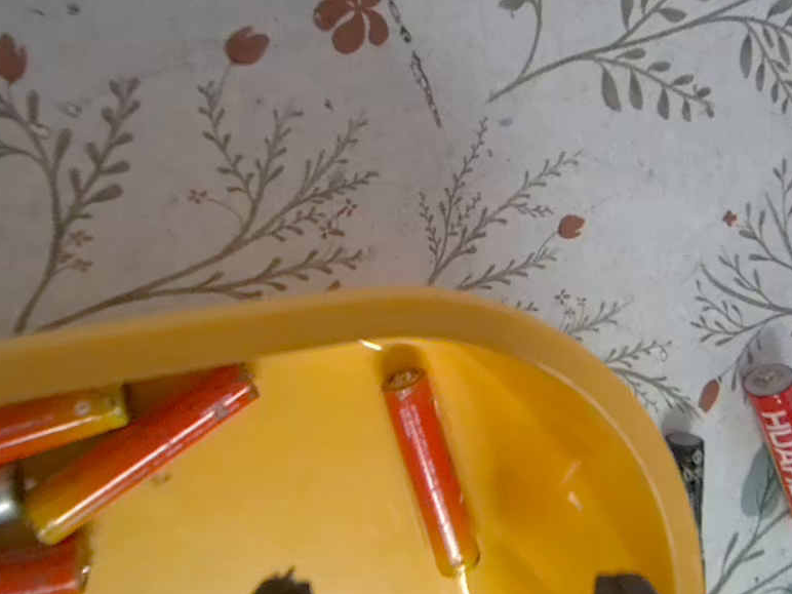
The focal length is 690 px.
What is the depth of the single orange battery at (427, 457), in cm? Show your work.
Physical size ≈ 4.7 cm
Edge pixels: (401, 370), (462, 574)
Size in pixels = √((462 - 401)² + (574 - 370)²) = 213 px
Distance = focal length · physical size / size in pixels = 690 · 4.7 / 213 = 15.2 cm
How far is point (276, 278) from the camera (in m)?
0.145
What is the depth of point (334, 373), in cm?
15.2
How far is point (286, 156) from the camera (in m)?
0.144
